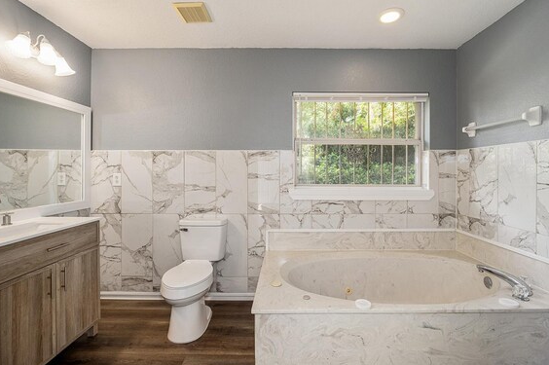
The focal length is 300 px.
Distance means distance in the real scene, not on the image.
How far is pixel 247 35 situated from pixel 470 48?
1.79m

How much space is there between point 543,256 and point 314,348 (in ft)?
4.78

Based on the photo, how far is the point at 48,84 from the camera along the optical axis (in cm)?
228

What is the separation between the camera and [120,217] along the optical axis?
2711 millimetres

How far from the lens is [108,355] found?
6.56 feet

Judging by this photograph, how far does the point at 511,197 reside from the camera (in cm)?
194

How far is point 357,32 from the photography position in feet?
7.42

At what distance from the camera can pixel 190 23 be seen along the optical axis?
2210 millimetres

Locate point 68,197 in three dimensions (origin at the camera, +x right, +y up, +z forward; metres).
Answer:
(-1.67, -0.12, 2.50)

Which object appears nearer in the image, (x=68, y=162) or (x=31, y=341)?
(x=31, y=341)

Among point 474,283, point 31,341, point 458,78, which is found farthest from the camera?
point 458,78

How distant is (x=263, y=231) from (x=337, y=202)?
2.25 ft

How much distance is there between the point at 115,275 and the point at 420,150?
116 inches

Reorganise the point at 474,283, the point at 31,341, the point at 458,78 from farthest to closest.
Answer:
the point at 458,78 > the point at 474,283 > the point at 31,341

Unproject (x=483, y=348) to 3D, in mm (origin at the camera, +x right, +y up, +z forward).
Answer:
(1074, -854, 1523)

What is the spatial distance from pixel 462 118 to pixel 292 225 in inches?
66.8

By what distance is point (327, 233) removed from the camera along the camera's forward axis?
256 cm

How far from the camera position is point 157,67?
2.65m

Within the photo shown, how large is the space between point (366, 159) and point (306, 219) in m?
0.77

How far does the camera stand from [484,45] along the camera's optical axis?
218cm

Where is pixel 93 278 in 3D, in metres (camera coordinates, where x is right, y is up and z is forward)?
(-1.24, -0.66, 2.13)

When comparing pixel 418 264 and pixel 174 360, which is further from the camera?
pixel 418 264

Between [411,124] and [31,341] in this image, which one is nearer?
[31,341]
